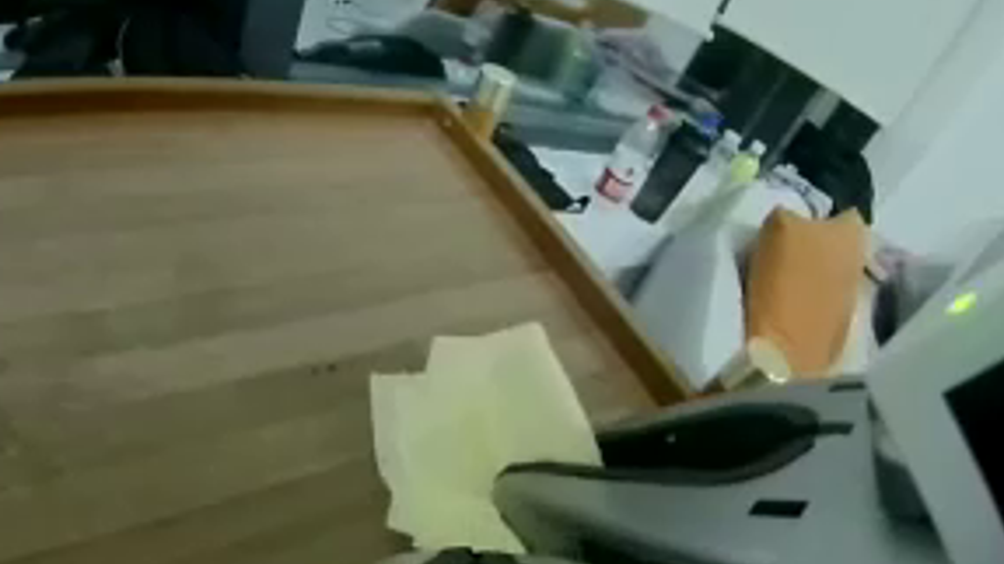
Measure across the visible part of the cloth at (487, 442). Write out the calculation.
Actual size ≈ 7.1 cm
Endpoints: (375, 462), (593, 425)
Apparent size = sqrt((593 - 375)^2 + (462 - 425)^2) = 221 px
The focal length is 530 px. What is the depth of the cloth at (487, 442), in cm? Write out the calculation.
Depth = focal length * actual size / apparent size = 530 * 7.1 / 221 = 17.0 cm
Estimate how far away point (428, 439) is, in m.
0.165
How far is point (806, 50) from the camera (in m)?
1.132
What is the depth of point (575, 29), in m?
1.368
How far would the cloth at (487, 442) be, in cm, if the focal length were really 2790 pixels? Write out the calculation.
Depth = focal length * actual size / apparent size = 2790 * 7.1 / 221 = 89.6 cm
